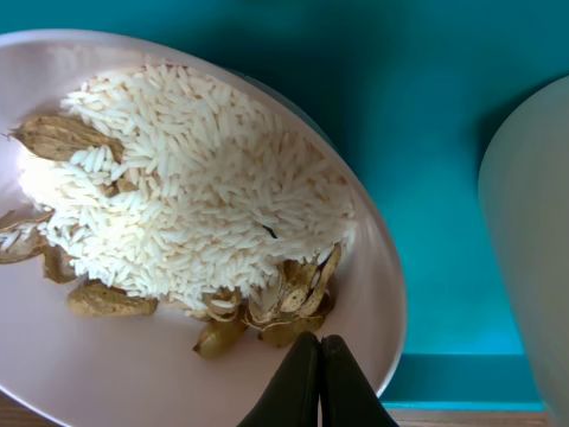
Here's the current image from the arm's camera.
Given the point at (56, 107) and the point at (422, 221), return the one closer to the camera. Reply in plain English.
Of the two, the point at (56, 107) and the point at (422, 221), the one nearest the camera is the point at (56, 107).
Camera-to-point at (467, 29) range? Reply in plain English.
Seen from the camera, the point at (467, 29) lies at a depth of 93 mm.
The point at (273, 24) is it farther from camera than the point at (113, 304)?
nope
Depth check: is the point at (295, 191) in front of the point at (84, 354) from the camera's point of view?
yep
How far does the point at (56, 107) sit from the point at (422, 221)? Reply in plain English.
A string stretched from the point at (422, 221) to the point at (56, 107) would measure 107 mm.
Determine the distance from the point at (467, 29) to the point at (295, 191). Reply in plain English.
The straight-line distance between the point at (467, 29) and the point at (295, 191) is 60 mm.
